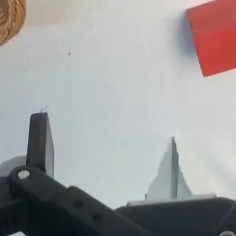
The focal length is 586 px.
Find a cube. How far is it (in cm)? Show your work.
Pixel: (222, 35)
Opposite edges: (209, 0), (231, 69)
Apparent size = √((231 − 209)² + (69 − 0)²) = 72 px
Physical size ≈ 6.9 cm
Depth = focal length × physical size / apparent size = 586 × 6.9 / 72 = 56.2 cm
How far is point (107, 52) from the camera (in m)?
0.612
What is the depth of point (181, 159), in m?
0.720
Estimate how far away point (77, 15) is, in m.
0.582
